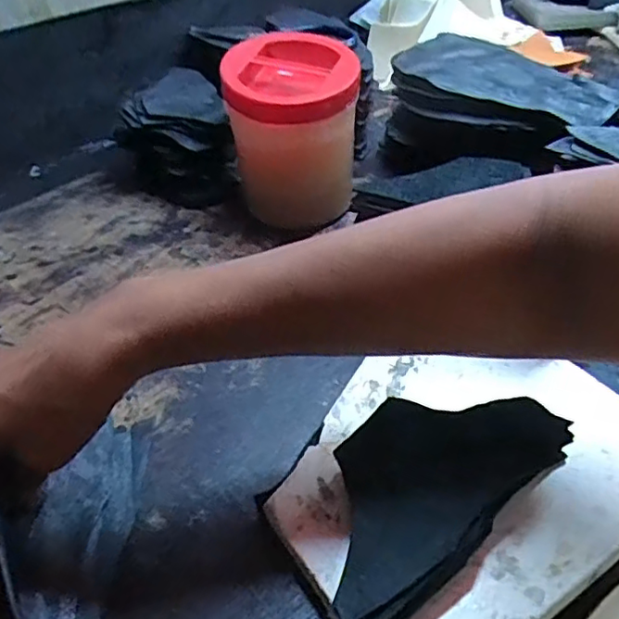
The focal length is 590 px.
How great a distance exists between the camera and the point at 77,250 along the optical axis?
1.890 ft

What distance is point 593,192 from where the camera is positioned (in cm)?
25.7

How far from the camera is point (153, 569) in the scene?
1.087 feet

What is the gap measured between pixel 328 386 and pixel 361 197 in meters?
0.144

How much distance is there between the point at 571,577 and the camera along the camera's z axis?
0.962 feet

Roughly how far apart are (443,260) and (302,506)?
162 mm

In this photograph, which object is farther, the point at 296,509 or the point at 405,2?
the point at 405,2

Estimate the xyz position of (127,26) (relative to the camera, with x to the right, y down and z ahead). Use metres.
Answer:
(-0.206, -0.320, 0.670)

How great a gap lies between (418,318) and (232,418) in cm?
18.4

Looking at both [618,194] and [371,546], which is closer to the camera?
[618,194]

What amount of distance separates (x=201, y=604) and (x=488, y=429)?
0.599 feet

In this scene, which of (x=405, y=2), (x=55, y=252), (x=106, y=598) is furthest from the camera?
(x=405, y=2)

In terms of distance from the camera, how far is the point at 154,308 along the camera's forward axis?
27.6 centimetres

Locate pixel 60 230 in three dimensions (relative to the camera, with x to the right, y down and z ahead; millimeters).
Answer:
(-255, -81, 606)

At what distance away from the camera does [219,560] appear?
1.104 feet

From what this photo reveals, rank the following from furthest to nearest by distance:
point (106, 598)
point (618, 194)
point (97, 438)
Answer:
point (97, 438), point (106, 598), point (618, 194)

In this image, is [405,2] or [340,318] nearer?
[340,318]

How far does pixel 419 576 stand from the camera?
277 mm

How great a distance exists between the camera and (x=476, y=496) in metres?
0.300

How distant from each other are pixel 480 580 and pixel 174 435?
8.44 inches

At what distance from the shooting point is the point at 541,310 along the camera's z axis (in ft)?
0.882

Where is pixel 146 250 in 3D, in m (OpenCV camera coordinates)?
(-0.156, -0.056, 0.568)

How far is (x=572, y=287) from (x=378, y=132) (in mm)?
516
